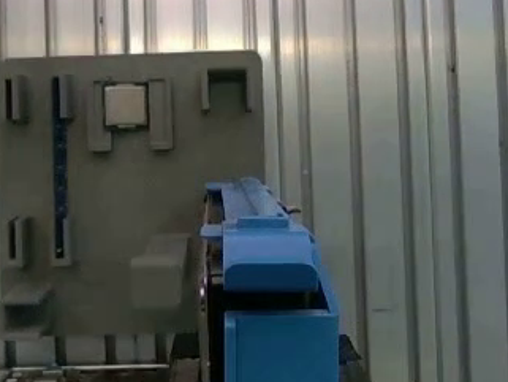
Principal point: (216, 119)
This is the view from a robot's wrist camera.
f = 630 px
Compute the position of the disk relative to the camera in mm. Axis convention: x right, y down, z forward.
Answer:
(9, 43, 113)
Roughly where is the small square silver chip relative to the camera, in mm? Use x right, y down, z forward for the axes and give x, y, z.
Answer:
(-68, -12, 484)
